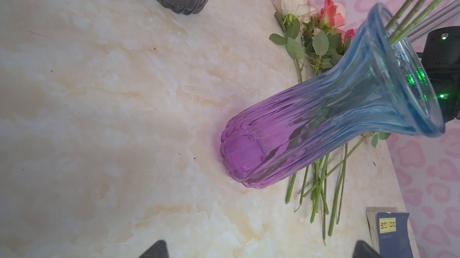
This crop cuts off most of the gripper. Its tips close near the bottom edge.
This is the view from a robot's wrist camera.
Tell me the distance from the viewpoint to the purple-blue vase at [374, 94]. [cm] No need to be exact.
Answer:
13
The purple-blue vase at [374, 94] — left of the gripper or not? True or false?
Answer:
false
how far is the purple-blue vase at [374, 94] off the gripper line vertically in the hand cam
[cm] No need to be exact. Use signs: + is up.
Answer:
5
